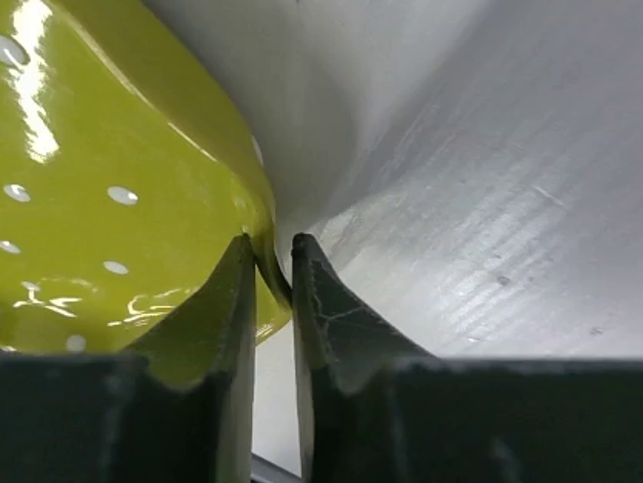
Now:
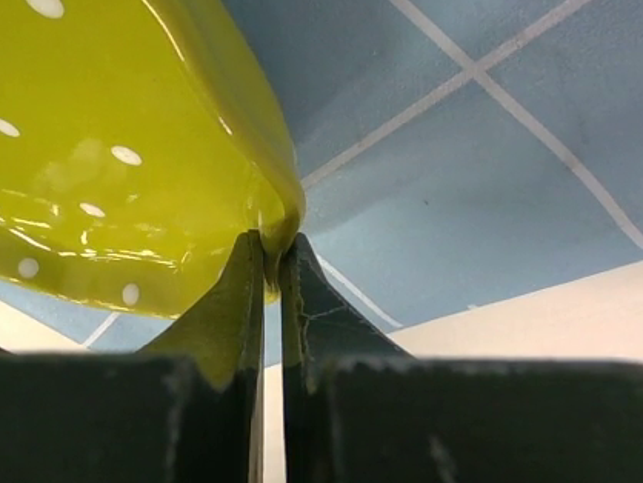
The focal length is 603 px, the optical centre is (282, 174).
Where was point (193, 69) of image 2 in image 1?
moved
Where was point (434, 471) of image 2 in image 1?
on the gripper
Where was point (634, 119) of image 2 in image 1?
out of view
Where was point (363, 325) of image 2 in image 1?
on the gripper
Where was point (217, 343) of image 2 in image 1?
on the gripper
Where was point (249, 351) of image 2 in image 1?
on the gripper
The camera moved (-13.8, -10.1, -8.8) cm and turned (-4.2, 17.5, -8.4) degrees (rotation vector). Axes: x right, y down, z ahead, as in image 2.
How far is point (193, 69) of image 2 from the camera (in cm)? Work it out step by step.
In image 1: it moved, so can't triangulate
Depth ≈ 9.8 cm
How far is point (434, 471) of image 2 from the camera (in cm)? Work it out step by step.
In image 1: it moves with the camera, so can't triangulate
Depth ≈ 3.0 cm
